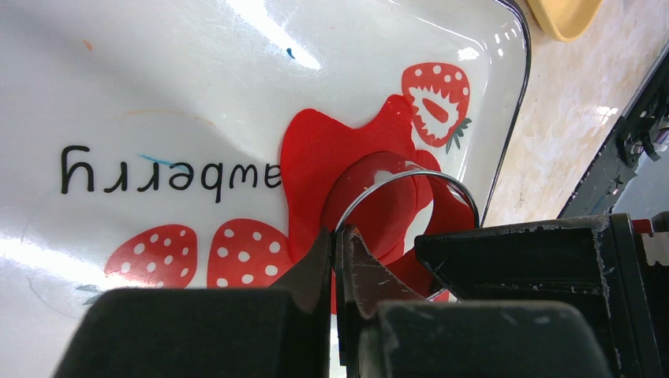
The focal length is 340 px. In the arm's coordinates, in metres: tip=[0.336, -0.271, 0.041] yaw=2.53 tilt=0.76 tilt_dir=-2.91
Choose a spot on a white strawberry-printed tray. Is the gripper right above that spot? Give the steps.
White strawberry-printed tray: pixel (158, 90)
Where the gripper would land: (314, 215)
Offset right in the picture ≈ -0.060 m
Offset up in the picture ≈ 0.061 m
Picture right, in the arm's axes = (cos(yaw), sin(yaw)) = (cos(2.53), sin(2.53)) = (-0.819, 0.574)
Picture up, in the arm's axes = (-sin(yaw), cos(yaw)) = (-0.574, -0.819)
Move = offset right × picture right + offset up × picture up = -0.060 × (-0.819, 0.574) + 0.061 × (-0.574, -0.819) = (0.014, -0.084) m
New position = tip + move = (0.336, -0.271) + (0.014, -0.084) = (0.350, -0.355) m
Distance to move = √(0.014² + (-0.084)²) = 0.085 m
Lined up (within 0.02 m)? 0.085 ≥ 0.02, so no
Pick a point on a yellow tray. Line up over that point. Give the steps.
Yellow tray: pixel (565, 16)
Where the gripper would land: (314, 215)
Offset right in the picture ≈ 0.199 m
Offset up in the picture ≈ 0.104 m
Picture right, in the arm's axes = (cos(yaw), sin(yaw)) = (cos(2.53), sin(2.53)) = (-0.819, 0.574)
Picture up, in the arm's axes = (-sin(yaw), cos(yaw)) = (-0.574, -0.819)
Move = offset right × picture right + offset up × picture up = 0.199 × (-0.819, 0.574) + 0.104 × (-0.574, -0.819) = (-0.223, 0.029) m
New position = tip + move = (0.336, -0.271) + (-0.223, 0.029) = (0.113, -0.242) m
Distance to move = √((-0.223)² + 0.029²) = 0.225 m
Lined up to begin with (within 0.02 m)? 0.225 ≥ 0.02, so no
